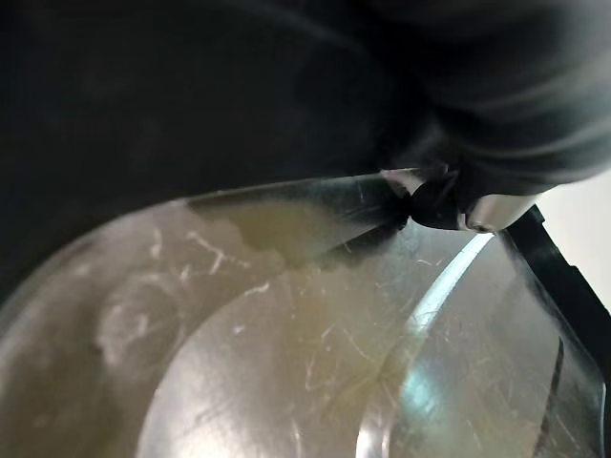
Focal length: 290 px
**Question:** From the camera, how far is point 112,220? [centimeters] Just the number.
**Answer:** 6.3

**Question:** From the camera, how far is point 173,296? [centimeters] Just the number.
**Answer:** 6.5

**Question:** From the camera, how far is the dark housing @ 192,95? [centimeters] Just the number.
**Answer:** 5.9

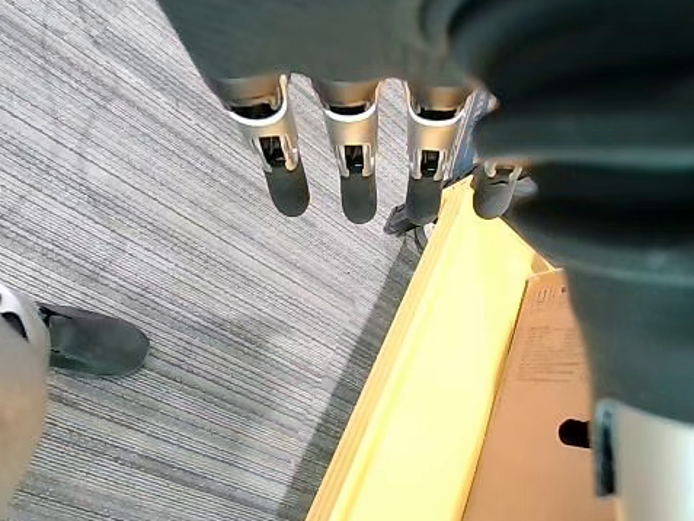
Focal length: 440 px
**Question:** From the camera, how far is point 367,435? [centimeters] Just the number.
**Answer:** 43.5

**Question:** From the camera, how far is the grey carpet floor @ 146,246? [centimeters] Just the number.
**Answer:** 56.9

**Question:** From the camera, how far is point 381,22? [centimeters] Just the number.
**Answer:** 7.0

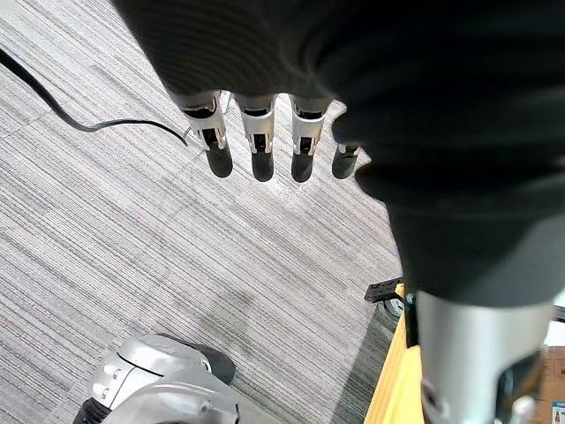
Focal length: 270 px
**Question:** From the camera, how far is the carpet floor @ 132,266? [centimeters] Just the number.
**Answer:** 55.4

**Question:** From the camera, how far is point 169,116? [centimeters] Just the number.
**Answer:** 70.1

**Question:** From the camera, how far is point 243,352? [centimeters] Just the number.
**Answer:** 57.2

